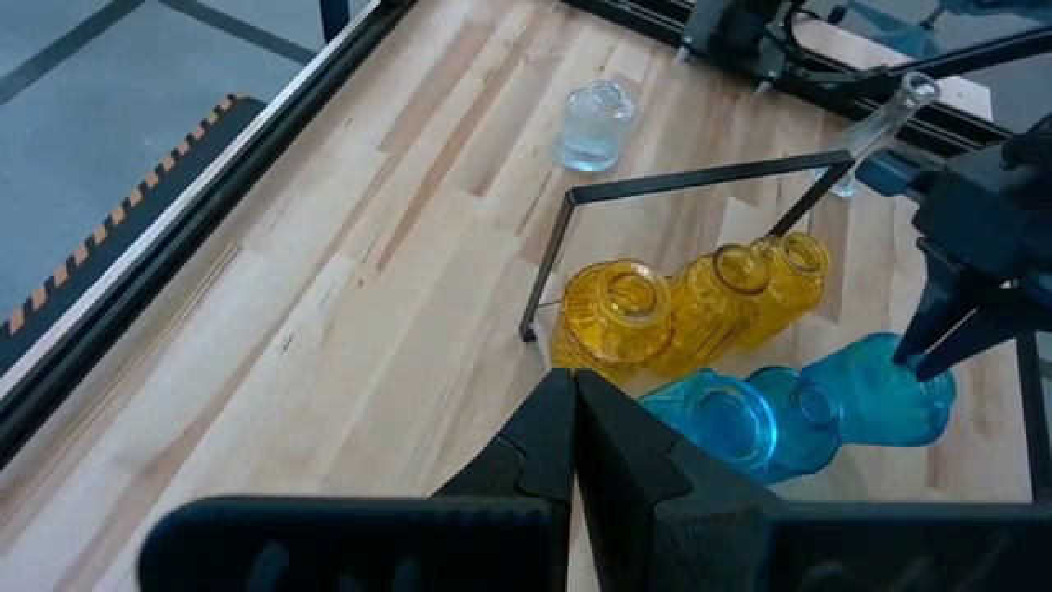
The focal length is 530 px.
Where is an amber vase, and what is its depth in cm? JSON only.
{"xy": [612, 336], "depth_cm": 30.8}
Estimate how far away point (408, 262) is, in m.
0.457
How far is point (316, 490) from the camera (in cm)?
36.3
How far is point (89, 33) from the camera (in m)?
1.648
